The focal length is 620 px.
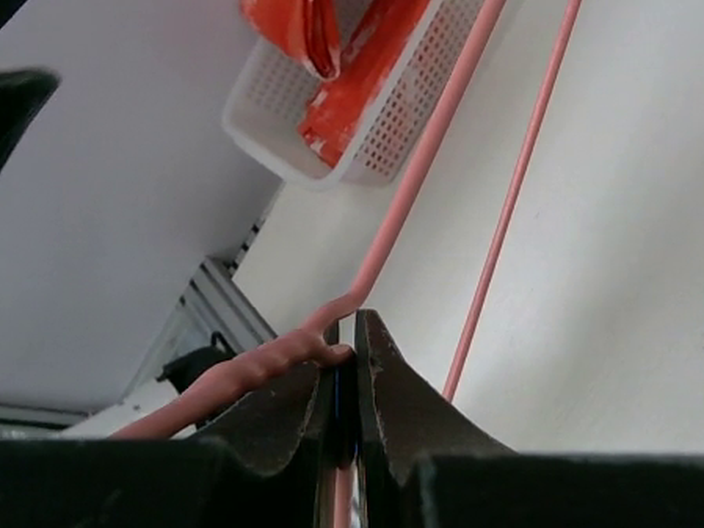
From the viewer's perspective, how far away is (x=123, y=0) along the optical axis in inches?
26.50

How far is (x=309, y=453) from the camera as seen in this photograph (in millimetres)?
70

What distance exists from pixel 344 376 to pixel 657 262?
43.3cm

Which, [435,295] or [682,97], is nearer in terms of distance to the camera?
[682,97]

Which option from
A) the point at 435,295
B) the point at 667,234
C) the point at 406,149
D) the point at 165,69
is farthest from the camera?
the point at 165,69

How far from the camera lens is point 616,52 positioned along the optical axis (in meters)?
0.535

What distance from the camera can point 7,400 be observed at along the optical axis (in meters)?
0.834

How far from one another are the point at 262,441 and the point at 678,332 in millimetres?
446

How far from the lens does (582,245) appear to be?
1.674 ft

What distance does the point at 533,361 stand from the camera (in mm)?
513

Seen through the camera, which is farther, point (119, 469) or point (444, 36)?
point (444, 36)

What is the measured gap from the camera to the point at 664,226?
0.469m

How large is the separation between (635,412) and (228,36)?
61.9 cm

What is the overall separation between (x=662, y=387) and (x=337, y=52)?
0.447 m

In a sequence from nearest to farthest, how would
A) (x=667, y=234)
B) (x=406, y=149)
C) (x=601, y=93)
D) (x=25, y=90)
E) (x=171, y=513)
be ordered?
(x=171, y=513) → (x=25, y=90) → (x=667, y=234) → (x=601, y=93) → (x=406, y=149)

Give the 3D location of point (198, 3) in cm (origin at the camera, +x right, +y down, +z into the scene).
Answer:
(-18.3, -31.0, 71.8)

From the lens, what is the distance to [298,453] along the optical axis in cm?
6.9

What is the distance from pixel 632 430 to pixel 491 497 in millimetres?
472

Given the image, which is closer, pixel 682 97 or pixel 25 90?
pixel 25 90

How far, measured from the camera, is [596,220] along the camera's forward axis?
0.509m

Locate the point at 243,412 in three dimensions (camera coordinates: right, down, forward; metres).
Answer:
(-0.015, 0.021, 0.086)

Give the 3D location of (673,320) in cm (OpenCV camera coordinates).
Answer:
(23.7, 4.1, 44.7)

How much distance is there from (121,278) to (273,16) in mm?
406
